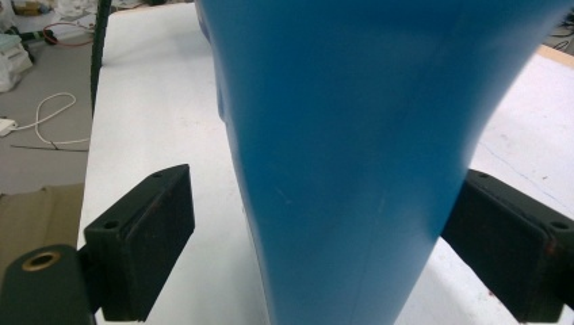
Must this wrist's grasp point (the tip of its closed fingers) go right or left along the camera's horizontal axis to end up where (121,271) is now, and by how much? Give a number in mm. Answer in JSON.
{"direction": "left", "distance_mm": 44}

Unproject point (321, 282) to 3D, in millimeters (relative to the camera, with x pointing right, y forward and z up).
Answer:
(7, 57, -23)

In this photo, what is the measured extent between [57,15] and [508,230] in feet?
9.612

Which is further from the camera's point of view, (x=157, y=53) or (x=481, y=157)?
(x=157, y=53)

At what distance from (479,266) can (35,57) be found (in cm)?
251.0

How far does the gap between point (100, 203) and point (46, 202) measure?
0.175m

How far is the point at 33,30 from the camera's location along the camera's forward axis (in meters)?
1.982

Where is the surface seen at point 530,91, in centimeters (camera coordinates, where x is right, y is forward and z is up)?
(24.9, 29.8, 7.2)

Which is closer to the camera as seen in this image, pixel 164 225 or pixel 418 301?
pixel 164 225

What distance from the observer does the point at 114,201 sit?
0.203m

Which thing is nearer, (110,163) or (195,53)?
(110,163)

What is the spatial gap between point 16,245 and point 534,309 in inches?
14.81

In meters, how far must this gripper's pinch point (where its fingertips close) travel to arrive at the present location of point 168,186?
0.052

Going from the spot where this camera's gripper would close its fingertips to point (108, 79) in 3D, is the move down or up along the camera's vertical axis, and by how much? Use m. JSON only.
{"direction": "up", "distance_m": 0.099}

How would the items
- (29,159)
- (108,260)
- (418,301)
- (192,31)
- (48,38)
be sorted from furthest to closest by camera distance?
(48,38), (29,159), (192,31), (418,301), (108,260)

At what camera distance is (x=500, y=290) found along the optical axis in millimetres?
71

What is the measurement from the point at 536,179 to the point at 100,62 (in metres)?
0.446

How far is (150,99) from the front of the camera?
294mm

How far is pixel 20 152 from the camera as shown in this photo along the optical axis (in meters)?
1.216

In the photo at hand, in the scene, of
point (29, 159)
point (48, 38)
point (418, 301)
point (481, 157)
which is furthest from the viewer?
point (48, 38)

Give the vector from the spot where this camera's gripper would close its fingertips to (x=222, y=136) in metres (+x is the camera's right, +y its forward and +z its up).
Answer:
(-0.063, 0.138, 0.029)

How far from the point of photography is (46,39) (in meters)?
1.952

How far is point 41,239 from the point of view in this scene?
28.8 cm

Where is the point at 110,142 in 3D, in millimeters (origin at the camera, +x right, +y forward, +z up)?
(-149, 248, 16)

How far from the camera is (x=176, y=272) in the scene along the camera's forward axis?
0.541 ft

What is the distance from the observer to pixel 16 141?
1264 mm

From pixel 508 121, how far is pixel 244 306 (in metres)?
0.271
